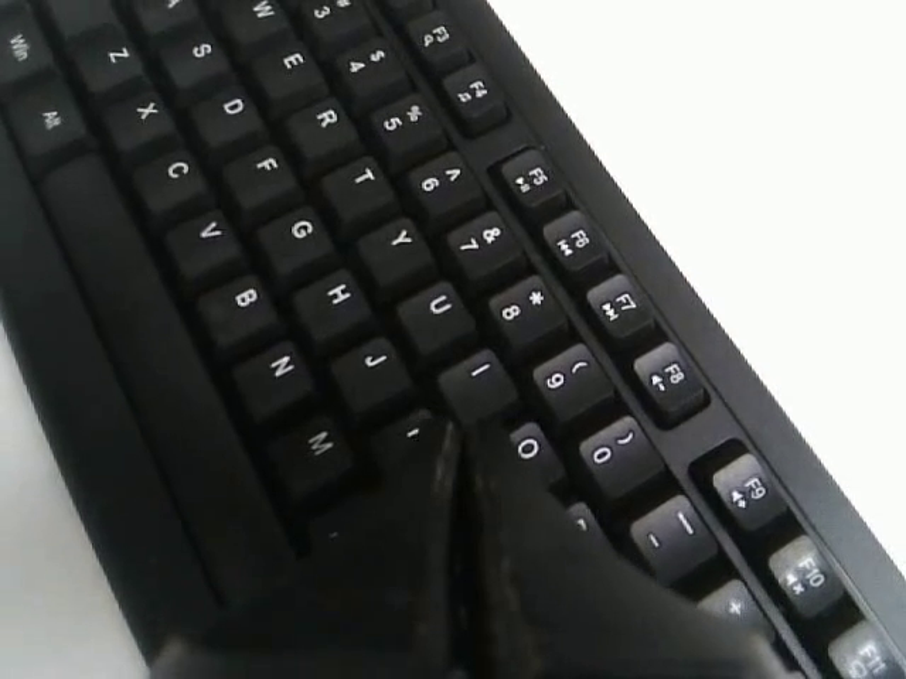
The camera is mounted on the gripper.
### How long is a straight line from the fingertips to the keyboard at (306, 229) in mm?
around 78 millimeters

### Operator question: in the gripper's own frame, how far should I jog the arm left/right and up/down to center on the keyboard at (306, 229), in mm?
35 millimeters left, 34 millimeters up

